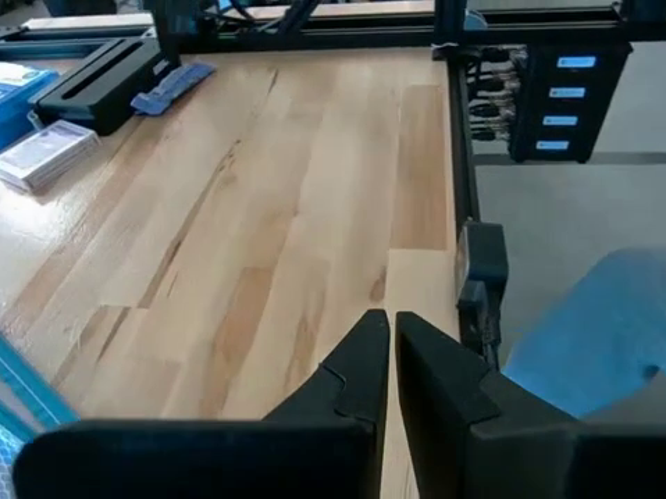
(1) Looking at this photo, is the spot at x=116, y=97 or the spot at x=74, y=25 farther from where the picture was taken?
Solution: The spot at x=74, y=25
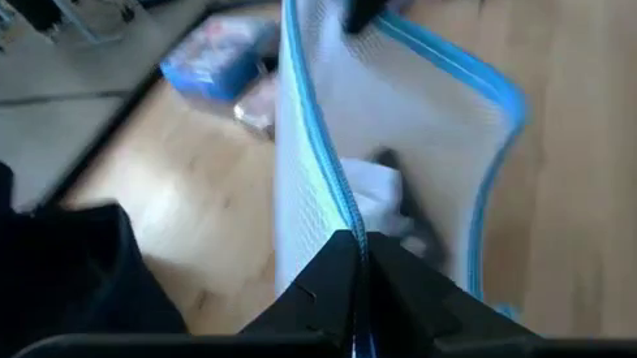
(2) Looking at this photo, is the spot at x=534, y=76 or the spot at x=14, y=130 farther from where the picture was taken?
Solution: The spot at x=14, y=130
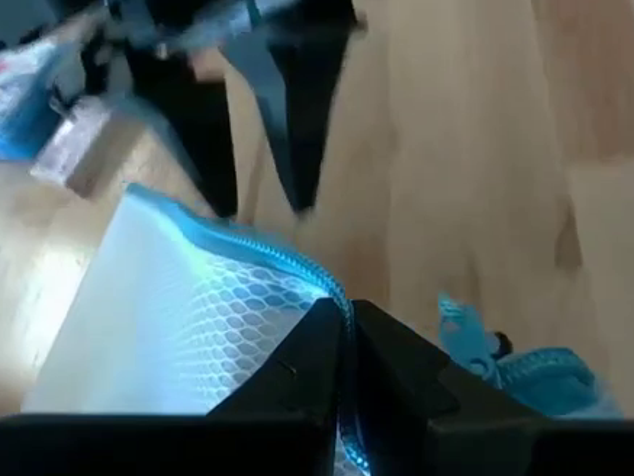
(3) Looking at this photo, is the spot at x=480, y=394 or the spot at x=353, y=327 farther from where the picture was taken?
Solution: The spot at x=353, y=327
